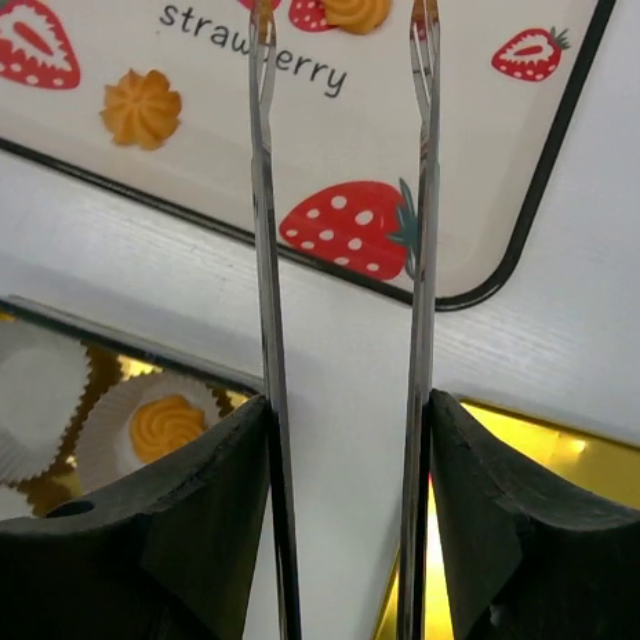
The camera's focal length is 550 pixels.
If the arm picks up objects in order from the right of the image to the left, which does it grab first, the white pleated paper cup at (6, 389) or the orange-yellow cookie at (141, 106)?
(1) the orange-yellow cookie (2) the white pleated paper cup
1
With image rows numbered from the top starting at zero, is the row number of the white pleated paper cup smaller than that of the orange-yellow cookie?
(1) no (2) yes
1
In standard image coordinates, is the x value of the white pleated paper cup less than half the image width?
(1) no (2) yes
2
